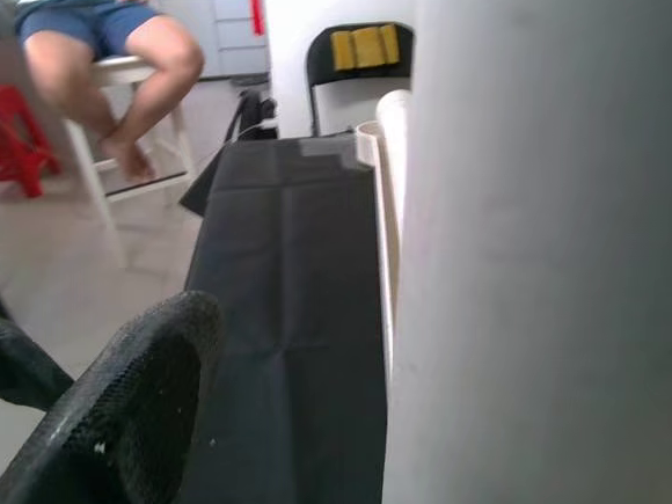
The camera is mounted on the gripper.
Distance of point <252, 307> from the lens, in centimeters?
32.2 cm

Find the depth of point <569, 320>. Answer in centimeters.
8.6 cm

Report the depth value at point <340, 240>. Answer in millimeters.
393 mm

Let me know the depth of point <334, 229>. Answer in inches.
16.0 in

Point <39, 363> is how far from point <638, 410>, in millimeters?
200 mm

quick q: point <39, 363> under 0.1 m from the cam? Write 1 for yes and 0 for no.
0

